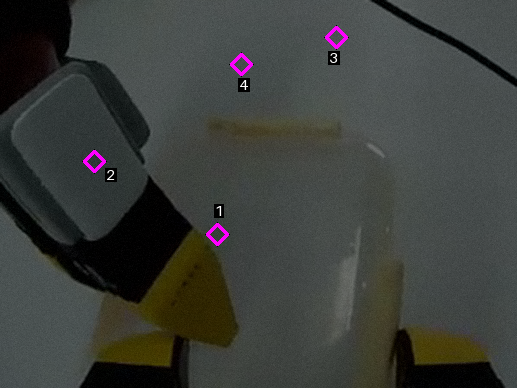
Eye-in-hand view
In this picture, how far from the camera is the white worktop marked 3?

28.0 centimetres.

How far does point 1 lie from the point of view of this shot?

It's 23.4 centimetres away.

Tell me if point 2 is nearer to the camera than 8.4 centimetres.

Yes.

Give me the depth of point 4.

I'd estimate 29.4 centimetres.

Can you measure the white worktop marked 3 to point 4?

My estimate is 8.3 centimetres.

